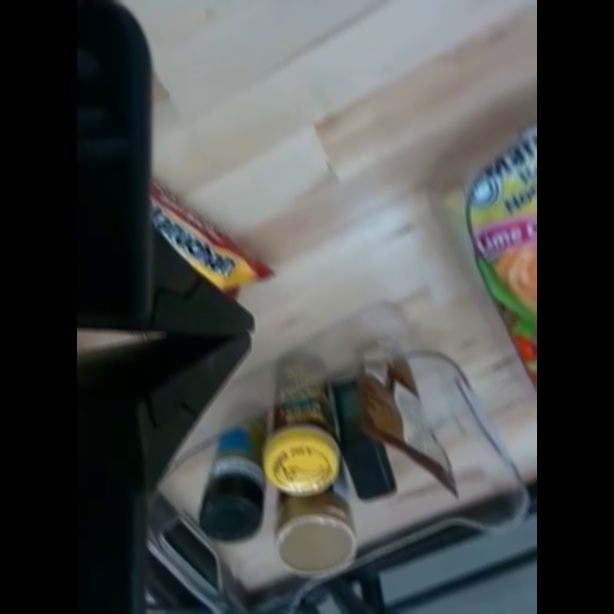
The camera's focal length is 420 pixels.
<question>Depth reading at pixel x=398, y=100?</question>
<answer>About 292 millimeters</answer>
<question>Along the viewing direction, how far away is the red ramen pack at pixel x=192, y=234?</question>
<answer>About 291 millimeters</answer>
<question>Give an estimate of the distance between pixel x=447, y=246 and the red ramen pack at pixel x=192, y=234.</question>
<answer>About 199 millimeters</answer>
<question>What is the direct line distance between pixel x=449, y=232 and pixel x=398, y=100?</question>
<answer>About 107 millimeters</answer>
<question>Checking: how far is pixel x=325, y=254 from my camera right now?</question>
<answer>About 334 millimeters</answer>
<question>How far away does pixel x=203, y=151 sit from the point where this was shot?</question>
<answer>About 301 millimeters</answer>
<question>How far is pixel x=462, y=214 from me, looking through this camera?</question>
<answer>About 325 millimeters</answer>
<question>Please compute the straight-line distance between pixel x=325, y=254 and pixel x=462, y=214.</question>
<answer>About 112 millimeters</answer>
